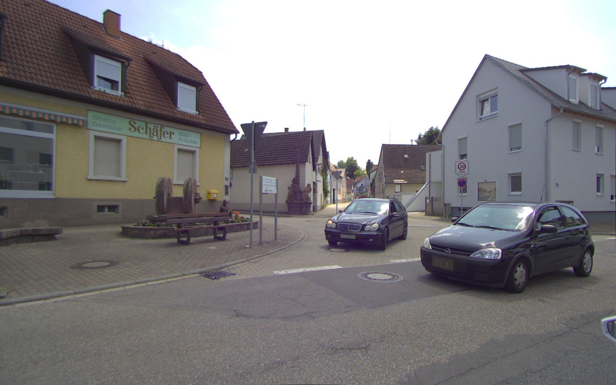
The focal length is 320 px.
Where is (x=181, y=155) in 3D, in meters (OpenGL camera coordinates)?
(-6.35, 1.85, -15.56)

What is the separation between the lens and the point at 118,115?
13133 mm

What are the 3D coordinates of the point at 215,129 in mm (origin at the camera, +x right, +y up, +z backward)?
(-5100, 3336, -16889)

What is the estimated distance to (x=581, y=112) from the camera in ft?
63.1

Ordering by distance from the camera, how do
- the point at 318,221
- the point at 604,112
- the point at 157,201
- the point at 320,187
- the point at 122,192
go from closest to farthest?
the point at 157,201 → the point at 122,192 → the point at 318,221 → the point at 604,112 → the point at 320,187

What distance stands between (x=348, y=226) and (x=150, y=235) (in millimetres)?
5943

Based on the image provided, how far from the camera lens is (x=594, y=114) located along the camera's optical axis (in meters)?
20.0

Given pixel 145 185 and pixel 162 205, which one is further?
pixel 145 185

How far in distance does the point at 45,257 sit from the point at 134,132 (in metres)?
8.43

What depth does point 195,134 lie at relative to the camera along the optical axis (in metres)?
16.0

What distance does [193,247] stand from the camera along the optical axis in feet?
25.7

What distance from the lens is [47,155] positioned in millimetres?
14153

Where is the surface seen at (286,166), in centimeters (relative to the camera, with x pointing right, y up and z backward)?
(-199, 221, -2598)

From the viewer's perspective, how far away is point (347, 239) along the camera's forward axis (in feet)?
28.0

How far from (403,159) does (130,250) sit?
43.9 m

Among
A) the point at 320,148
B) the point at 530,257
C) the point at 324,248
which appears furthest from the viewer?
the point at 320,148

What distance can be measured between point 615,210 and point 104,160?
1228 inches

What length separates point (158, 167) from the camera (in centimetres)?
1445

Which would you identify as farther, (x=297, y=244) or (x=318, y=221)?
(x=318, y=221)

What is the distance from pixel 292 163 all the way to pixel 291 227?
1349cm

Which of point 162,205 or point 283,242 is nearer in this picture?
point 283,242

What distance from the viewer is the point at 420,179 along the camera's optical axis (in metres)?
43.8

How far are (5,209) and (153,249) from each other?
23.0ft
